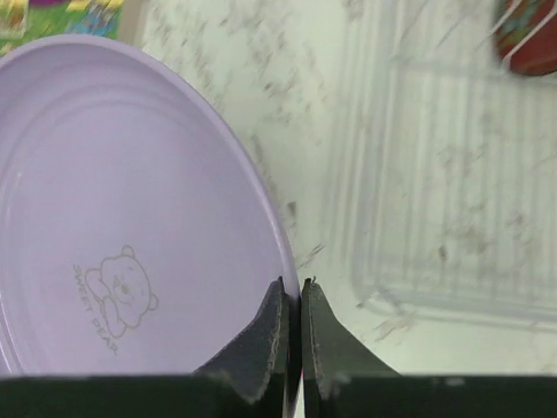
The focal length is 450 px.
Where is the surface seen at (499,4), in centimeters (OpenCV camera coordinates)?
(20.2, -18.8, 40.7)

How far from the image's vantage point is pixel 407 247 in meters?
0.36

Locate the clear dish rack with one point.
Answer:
(512,218)

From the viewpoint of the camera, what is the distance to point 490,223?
36.3 centimetres

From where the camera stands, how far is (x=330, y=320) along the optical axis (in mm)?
106

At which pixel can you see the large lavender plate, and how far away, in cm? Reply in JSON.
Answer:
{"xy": [100, 218], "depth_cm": 19.9}

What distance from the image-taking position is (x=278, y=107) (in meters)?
0.40

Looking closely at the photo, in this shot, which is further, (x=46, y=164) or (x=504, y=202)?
(x=504, y=202)

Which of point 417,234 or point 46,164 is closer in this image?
point 46,164

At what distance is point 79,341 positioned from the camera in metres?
0.21

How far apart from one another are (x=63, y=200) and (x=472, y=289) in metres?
0.30

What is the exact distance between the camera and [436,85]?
1.289 ft

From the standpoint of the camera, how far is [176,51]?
411mm

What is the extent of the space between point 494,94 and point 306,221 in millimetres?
202

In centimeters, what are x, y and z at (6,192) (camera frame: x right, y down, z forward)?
(-12.8, -0.8, 21.7)

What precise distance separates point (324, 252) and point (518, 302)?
0.16 m

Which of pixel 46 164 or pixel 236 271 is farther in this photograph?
pixel 46 164

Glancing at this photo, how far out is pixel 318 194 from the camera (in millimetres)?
375

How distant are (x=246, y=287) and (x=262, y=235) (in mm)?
23
